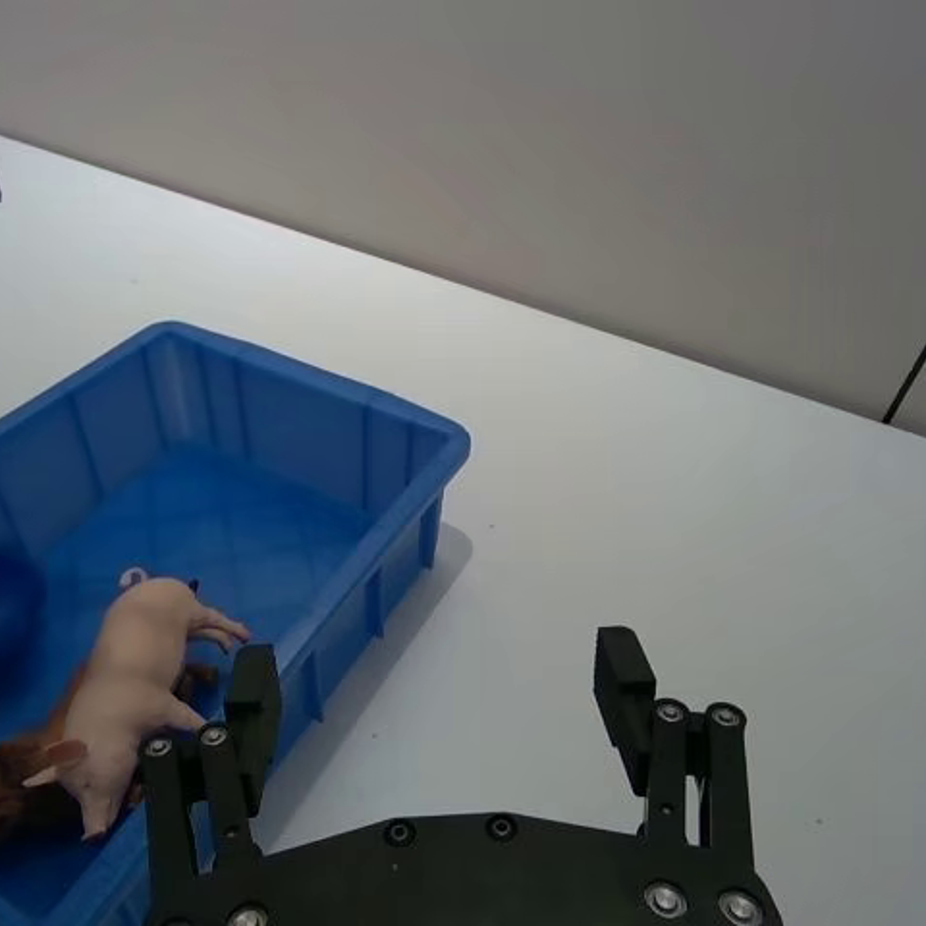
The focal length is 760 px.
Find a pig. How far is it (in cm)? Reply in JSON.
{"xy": [124, 699], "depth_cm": 25.1}
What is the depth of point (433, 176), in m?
0.555
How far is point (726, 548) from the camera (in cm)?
38.9
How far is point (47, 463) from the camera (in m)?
0.343
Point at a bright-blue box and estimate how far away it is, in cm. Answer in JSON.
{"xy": [207, 458], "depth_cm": 41.3}
